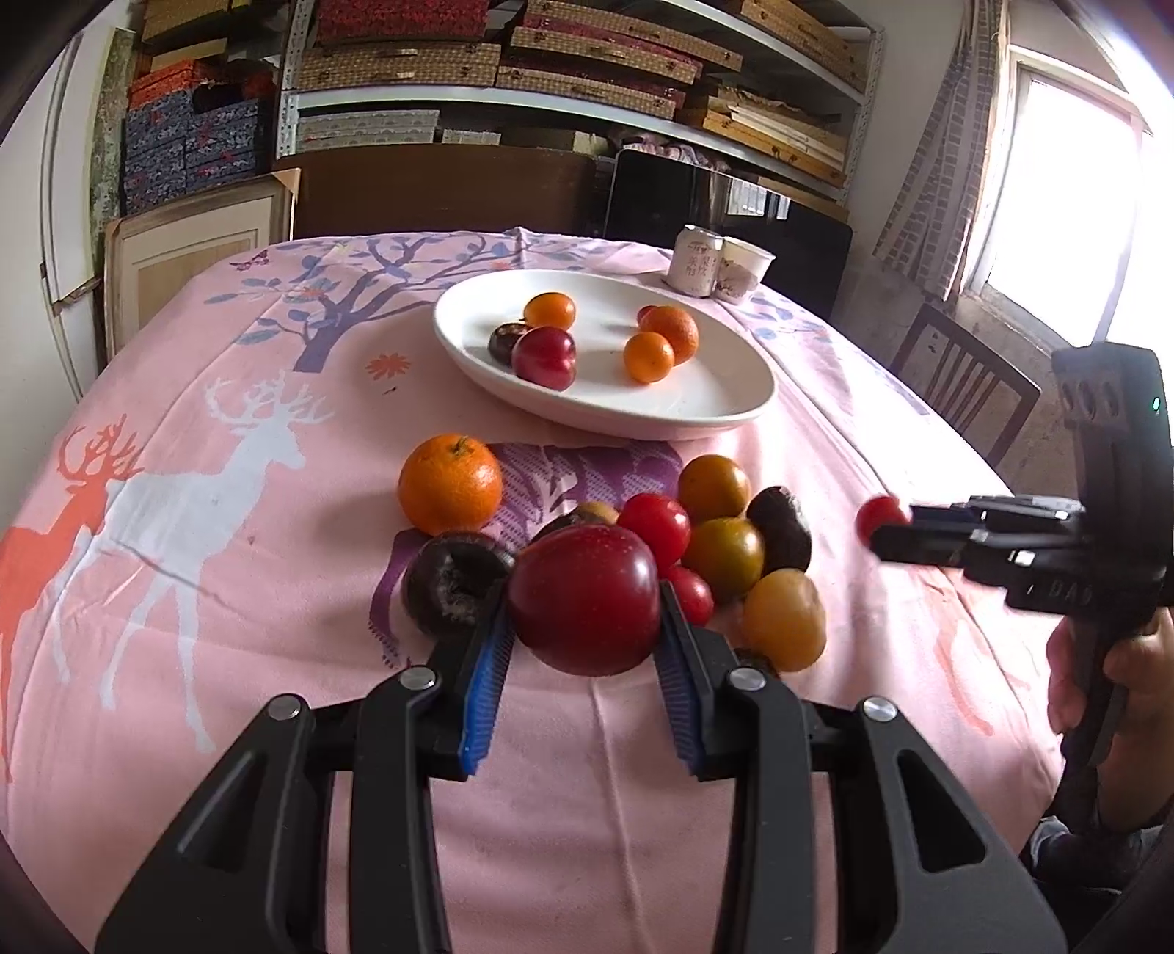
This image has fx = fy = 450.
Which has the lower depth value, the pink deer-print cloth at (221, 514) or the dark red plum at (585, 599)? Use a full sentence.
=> Between the pink deer-print cloth at (221, 514) and the dark red plum at (585, 599), the one more in the foreground is the dark red plum.
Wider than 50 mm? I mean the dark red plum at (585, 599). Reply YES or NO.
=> NO
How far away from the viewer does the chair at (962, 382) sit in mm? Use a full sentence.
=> From the lens, the chair at (962, 382) is about 714 mm away.
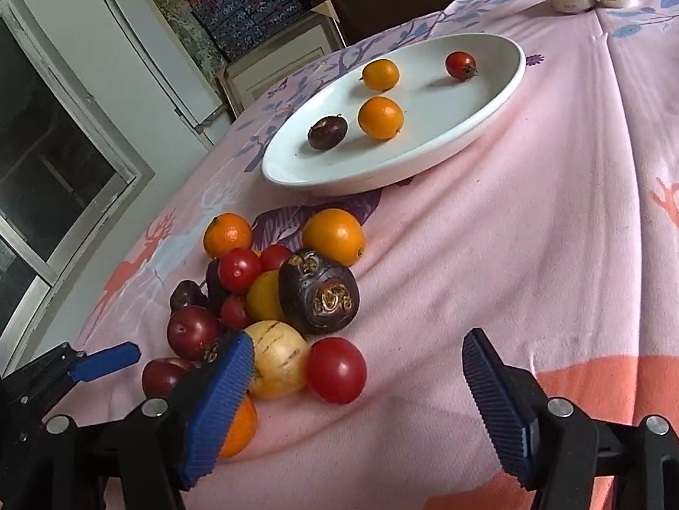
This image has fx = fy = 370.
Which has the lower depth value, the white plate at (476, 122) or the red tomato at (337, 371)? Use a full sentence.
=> Between the white plate at (476, 122) and the red tomato at (337, 371), the one more in the foreground is the red tomato.
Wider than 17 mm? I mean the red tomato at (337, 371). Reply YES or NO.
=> YES
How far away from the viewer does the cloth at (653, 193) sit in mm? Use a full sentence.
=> From the lens, the cloth at (653, 193) is about 139 mm away.
